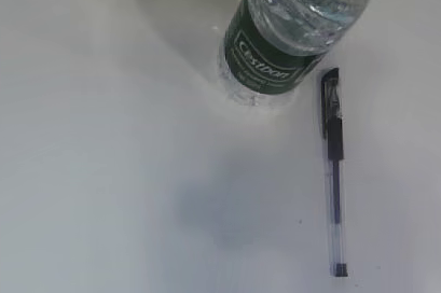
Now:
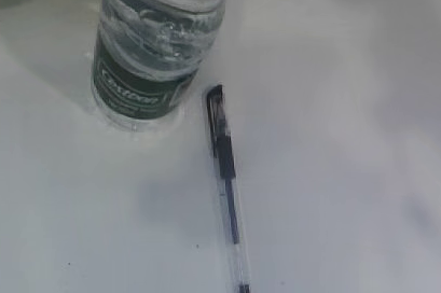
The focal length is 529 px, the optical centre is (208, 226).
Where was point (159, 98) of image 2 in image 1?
[289, 73]
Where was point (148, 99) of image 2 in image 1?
[279, 73]
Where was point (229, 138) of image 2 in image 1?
[340, 121]
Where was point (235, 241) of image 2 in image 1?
[337, 221]
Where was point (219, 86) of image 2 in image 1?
[335, 70]
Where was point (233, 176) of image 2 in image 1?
[341, 158]
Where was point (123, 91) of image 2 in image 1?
[257, 63]
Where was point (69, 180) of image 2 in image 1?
[188, 145]
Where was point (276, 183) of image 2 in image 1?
[381, 170]
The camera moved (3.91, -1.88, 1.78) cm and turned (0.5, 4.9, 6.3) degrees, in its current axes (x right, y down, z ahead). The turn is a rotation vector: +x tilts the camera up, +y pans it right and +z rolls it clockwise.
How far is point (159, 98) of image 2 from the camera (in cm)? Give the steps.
In image 1: (289, 73)
Lens distortion: small
Corrected for the turn = (289, 73) rotated by (-0.5, -4.9, -6.3) degrees = (226, 74)
Parallax in x = 226 - 159 = 67 px
Pixels from centre = 226 - 208 = 18 px
Depth = (focal length × move right - pixels from centre × move ahead) / parallax = (529 × 3.91 - 18 × 1.78) / 67 = (2068.39 - 32.04) / 67 = 2036.35 / 67 = 30.4 cm
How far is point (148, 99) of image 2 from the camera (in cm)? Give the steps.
In image 1: (279, 73)
Lens distortion: small
Corrected for the turn = (279, 73) rotated by (-0.5, -4.9, -6.3) degrees = (217, 75)
Parallax in x = 217 - 148 = 69 px
Pixels from centre = 217 - 208 = 9 px
Depth = (focal length × move right - pixels from centre × move ahead) / parallax = (529 × 3.91 - 9 × 1.78) / 69 = (2068.39 - 16.02) / 69 = 2052.37 / 69 = 29.7 cm
